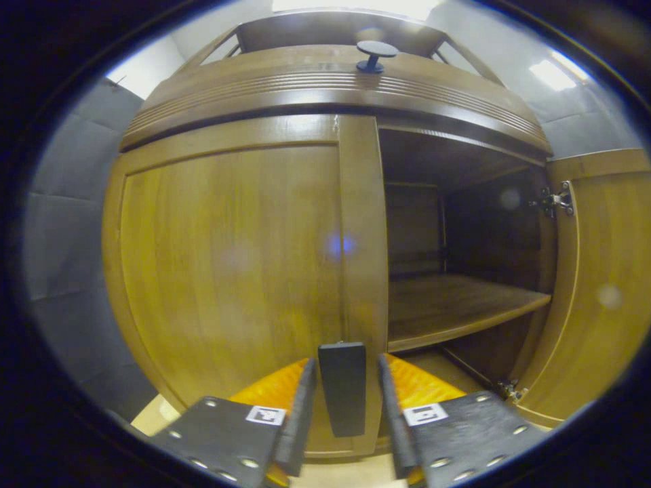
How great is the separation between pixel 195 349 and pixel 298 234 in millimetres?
164

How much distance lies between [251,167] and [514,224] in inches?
17.22

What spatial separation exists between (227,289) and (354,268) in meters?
0.105

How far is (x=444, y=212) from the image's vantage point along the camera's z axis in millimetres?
548

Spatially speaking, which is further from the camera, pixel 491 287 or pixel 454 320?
pixel 491 287

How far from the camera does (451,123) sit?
17.3 cm

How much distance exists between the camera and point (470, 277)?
436 mm

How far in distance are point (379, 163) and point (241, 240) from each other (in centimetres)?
13.2

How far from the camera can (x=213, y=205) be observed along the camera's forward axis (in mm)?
160

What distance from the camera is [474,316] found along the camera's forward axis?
0.215m

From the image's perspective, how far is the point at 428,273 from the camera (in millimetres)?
554

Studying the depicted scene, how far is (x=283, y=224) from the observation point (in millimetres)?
165

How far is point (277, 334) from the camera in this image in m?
0.166

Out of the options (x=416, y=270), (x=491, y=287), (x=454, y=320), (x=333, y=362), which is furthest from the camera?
(x=416, y=270)

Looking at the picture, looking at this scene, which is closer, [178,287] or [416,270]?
[178,287]

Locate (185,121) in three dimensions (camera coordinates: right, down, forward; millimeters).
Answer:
(-142, -137, 148)

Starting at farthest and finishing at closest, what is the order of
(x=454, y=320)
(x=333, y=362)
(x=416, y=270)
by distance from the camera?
(x=416, y=270) → (x=454, y=320) → (x=333, y=362)

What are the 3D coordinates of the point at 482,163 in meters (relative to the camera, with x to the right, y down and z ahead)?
(0.240, -0.145, 0.249)

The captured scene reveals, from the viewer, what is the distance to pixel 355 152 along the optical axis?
0.161 metres

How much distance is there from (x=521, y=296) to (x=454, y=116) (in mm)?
318

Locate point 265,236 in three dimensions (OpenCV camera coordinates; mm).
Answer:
(-47, -6, 164)

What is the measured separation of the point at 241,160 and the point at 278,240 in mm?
83

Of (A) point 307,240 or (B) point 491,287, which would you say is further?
(B) point 491,287
